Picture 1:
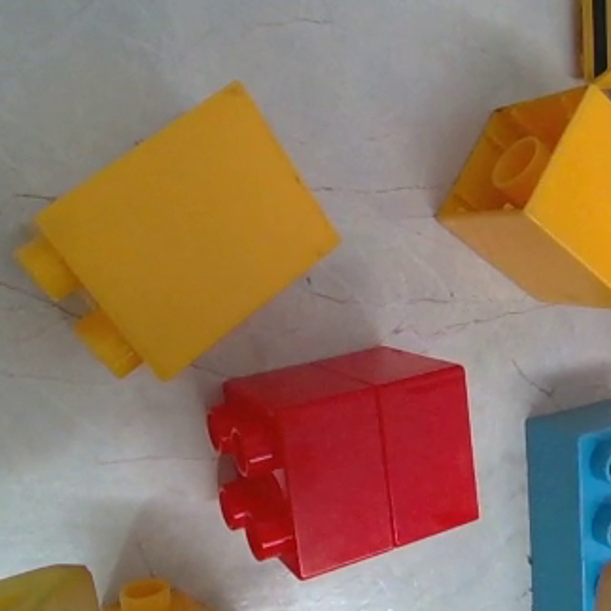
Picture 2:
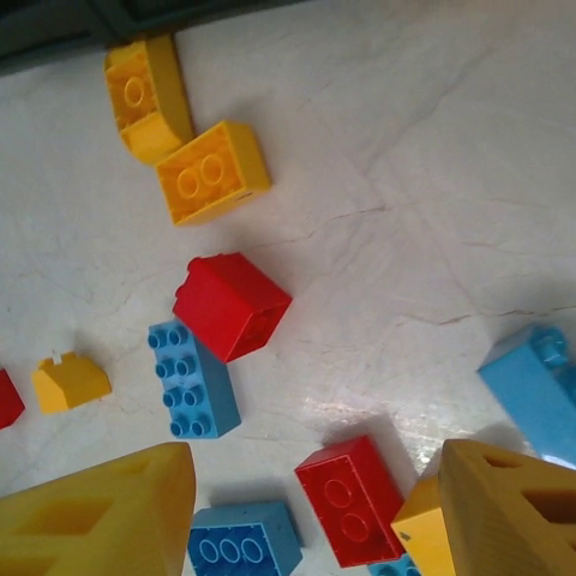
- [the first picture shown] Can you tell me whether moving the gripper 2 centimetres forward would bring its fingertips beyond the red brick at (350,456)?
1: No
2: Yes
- 1
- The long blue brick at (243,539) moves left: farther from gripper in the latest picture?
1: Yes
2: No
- 1
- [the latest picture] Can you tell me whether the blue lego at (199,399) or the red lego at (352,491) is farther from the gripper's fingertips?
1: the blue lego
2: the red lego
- 1
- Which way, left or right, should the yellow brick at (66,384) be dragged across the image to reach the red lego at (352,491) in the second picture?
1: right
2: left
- 1
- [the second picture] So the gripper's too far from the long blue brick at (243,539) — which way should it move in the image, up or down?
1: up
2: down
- 2
